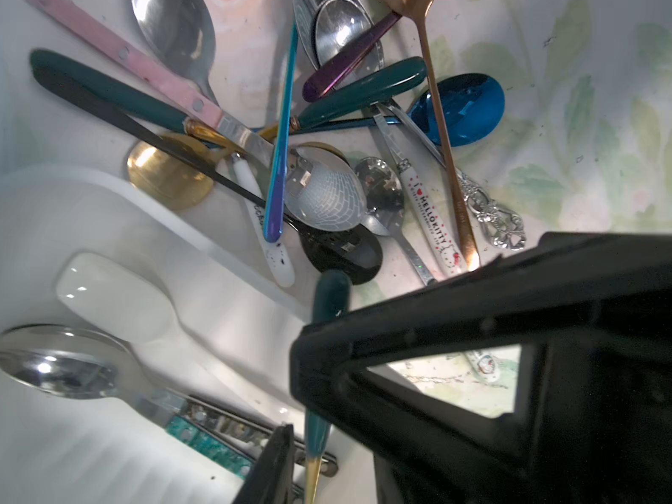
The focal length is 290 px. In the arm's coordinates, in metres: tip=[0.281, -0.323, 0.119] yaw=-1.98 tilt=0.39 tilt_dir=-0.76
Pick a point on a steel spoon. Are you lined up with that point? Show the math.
Steel spoon: at (174, 20)
Spot straight below the gripper: (315, 325)
Error right in the image ≈ -0.078 m
Error up in the image ≈ 0.173 m
Image right, in the arm's axes = (cos(yaw), sin(yaw)) = (cos(-1.98), sin(-1.98)) = (-0.398, -0.917)
Image up, in the arm's axes = (-sin(yaw), cos(yaw)) = (0.917, -0.398)
Move = error right · image right + error up · image up = -0.078 · (-0.398, -0.917) + 0.173 · (0.917, -0.398) = (0.190, 0.003) m
Target = tip + move = (0.281, -0.323) + (0.190, 0.003) = (0.471, -0.320) m
Distance to move = √(0.190² + 0.003²) = 0.190 m
Lined up (within 0.02 m)? 0.190 ≥ 0.02, so no
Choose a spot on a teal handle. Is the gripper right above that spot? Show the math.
Teal handle: at (400, 76)
Spot straight below the gripper: (315, 325)
Error right in the image ≈ 0.051 m
Error up in the image ≈ 0.144 m
Image right, in the arm's axes = (cos(yaw), sin(yaw)) = (cos(-1.98), sin(-1.98)) = (-0.398, -0.917)
Image up, in the arm's axes = (-sin(yaw), cos(yaw)) = (0.917, -0.398)
Move = error right · image right + error up · image up = 0.051 · (-0.398, -0.917) + 0.144 · (0.917, -0.398) = (0.112, -0.104) m
Target = tip + move = (0.281, -0.323) + (0.112, -0.104) = (0.393, -0.427) m
Distance to move = √(0.112² + (-0.104)²) = 0.153 m
Lined up (within 0.02 m)? 0.153 ≥ 0.02, so no
